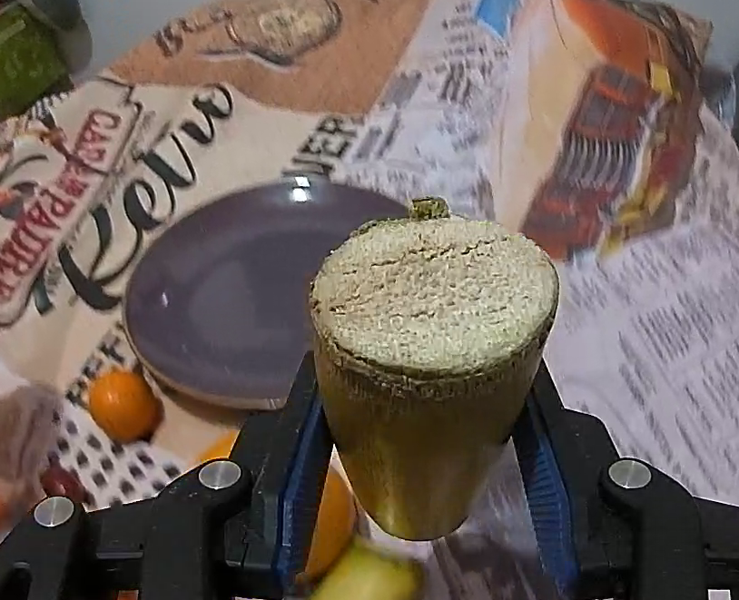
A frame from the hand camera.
(1) What's the depth to the surface at 396,460 in centimeters? Number only.
Solution: 9.4
(2) For this photo, is the printed tablecloth at 687,357 or the surface at 240,302 closer to the camera?
Solution: printed tablecloth at 687,357
(3) Estimate the camera's range to the surface at 208,250. Answer in centimeters. Number only.
Solution: 36.2
(4) How far is the surface at 107,98 beyond the surface at 81,194 as seen from the camera in centimeters? Number only.
Solution: 7.2
(5) How far into the scene is the surface at 561,24, counting from the camera in centimeters? Number only.
Solution: 48.6
